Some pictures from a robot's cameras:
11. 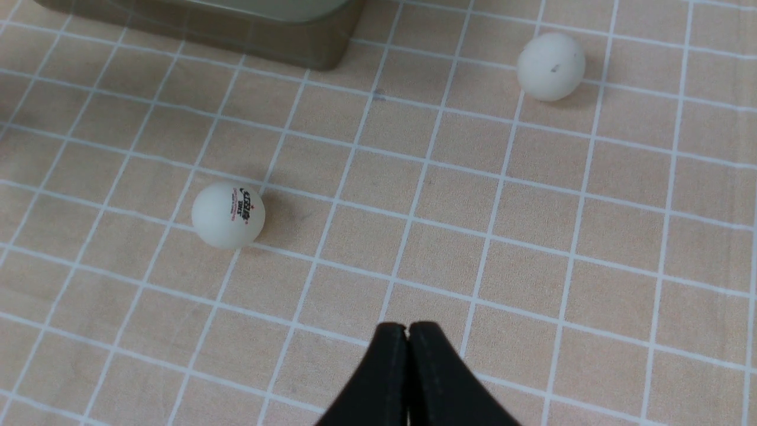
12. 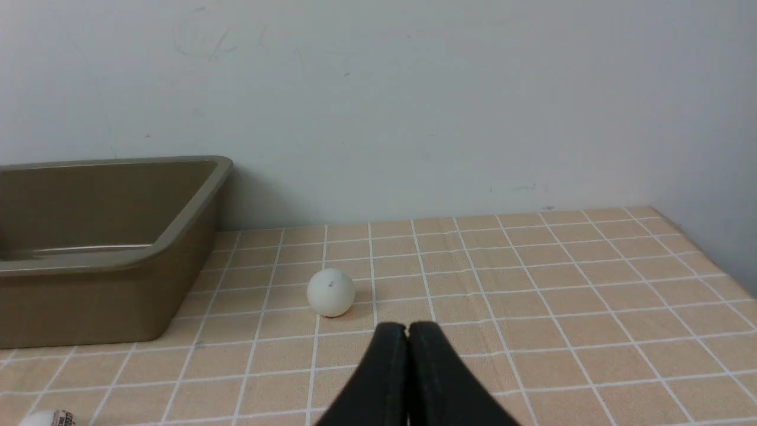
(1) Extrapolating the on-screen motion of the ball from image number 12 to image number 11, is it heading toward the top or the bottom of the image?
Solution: the top
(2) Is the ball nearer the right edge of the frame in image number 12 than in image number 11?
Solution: no
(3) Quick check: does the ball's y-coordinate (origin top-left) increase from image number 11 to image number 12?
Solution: yes
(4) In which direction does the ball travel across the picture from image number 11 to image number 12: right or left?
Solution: left
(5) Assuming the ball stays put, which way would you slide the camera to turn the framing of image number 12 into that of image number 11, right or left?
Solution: left
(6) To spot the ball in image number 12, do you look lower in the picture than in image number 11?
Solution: yes
